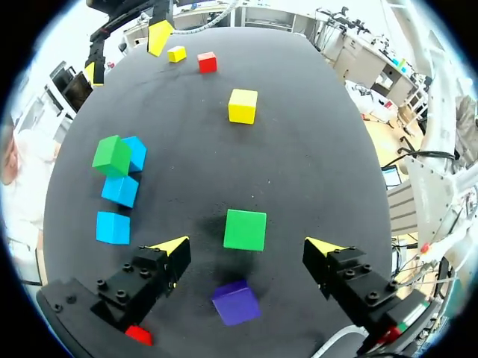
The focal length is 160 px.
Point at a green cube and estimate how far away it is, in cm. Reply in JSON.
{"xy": [244, 234], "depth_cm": 11.4}
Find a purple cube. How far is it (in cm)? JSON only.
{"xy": [236, 303], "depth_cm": 9.3}
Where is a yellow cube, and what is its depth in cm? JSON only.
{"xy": [243, 101], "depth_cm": 15.9}
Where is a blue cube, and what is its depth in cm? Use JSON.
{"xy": [120, 190], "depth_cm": 11.9}
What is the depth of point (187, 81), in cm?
21.7
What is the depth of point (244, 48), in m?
0.273
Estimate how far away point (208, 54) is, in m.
0.205
